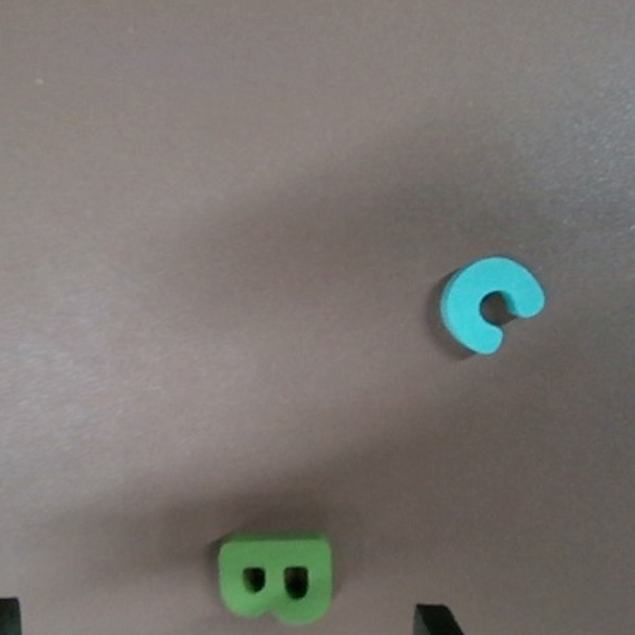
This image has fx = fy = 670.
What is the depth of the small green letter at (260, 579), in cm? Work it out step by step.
Real size ≈ 3.1 cm
Edge pixels: (219, 579), (331, 579)
Size in pixels = 331 - 219 = 112 px
Depth = focal length · real size / size in pixels = 670 · 3.1 / 112 = 18.5 cm
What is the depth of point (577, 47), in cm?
17.4
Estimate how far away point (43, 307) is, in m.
0.19
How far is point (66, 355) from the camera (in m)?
0.19
